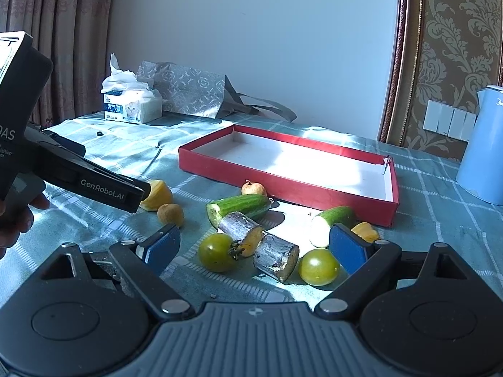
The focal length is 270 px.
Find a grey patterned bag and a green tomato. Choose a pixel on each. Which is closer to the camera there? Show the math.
Grey patterned bag: at (194, 92), depth ≈ 67.1 cm
Green tomato: at (318, 269), depth ≈ 20.4 cm
Comparison: 20.4 < 67.1
Closer: green tomato
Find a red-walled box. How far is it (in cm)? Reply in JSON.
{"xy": [298, 170], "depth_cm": 43.4}
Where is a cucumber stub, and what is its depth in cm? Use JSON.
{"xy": [342, 214], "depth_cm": 27.6}
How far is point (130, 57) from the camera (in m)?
1.09
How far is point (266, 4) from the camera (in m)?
0.81
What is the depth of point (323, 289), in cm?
21.0
